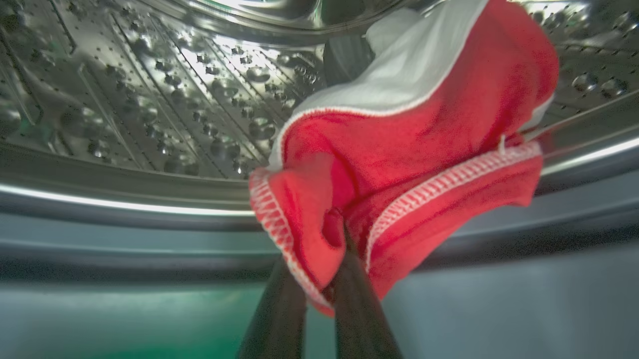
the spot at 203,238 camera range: 5.3 in
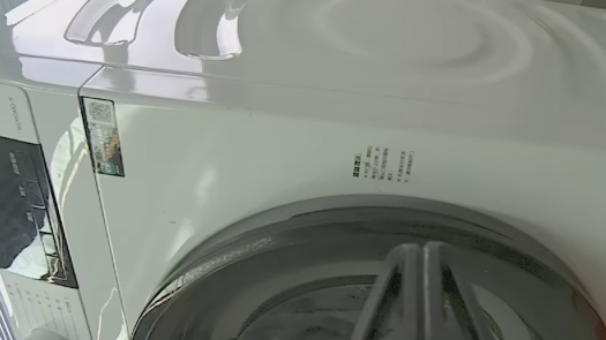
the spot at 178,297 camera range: 19.0 in
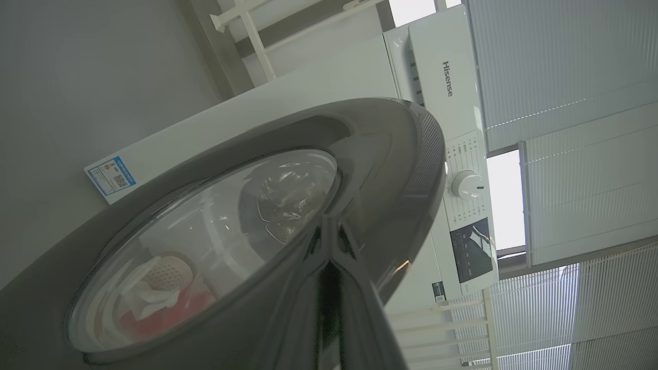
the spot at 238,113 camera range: 16.3 in
